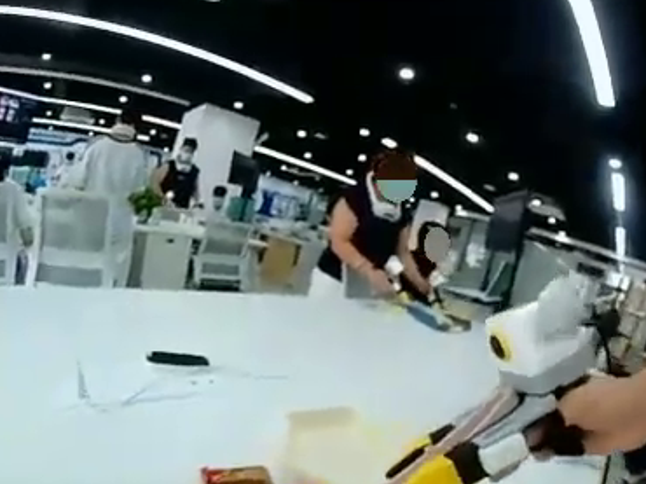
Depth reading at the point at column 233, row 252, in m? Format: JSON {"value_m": 3.25}
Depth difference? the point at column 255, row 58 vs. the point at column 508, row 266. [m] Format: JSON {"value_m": 2.06}
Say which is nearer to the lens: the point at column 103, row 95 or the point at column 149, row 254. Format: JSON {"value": "point at column 149, row 254"}
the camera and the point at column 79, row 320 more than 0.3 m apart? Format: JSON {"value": true}
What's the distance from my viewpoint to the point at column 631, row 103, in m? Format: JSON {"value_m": 2.28}
